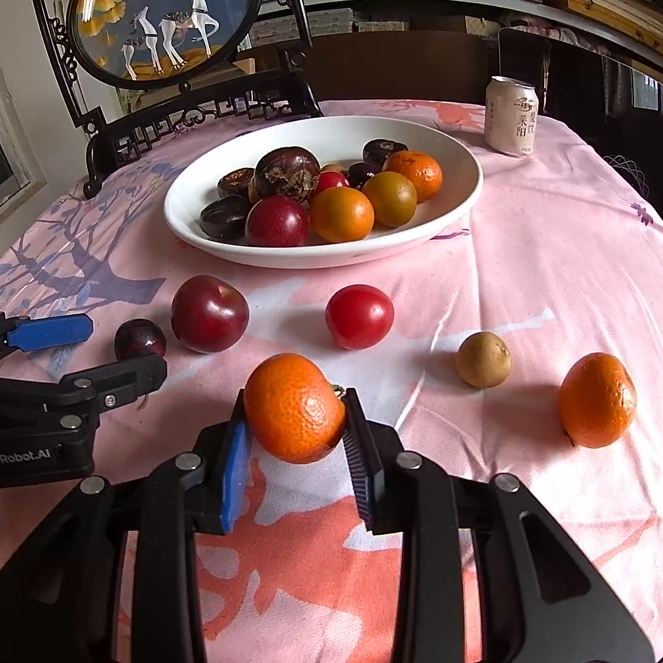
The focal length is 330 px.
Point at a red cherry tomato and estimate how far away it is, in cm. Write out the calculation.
Location: (359, 314)
Edge pixels: (328, 328), (392, 303)
Span in pixels = sqrt((392 - 328)**2 + (328 - 303)**2) = 69 px
Real span ~ 3.2 cm
Distance from the camera = focal length * real span / span in pixels = 330 * 3.2 / 69 = 15.3 cm
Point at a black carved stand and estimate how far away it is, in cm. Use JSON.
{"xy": [276, 93], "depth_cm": 42.8}
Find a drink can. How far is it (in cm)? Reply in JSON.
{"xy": [512, 101], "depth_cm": 24.5}
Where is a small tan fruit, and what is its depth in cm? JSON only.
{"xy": [482, 355], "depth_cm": 12.3}
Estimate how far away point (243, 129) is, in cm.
46.4
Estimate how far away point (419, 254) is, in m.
0.195
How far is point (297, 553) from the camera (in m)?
0.101
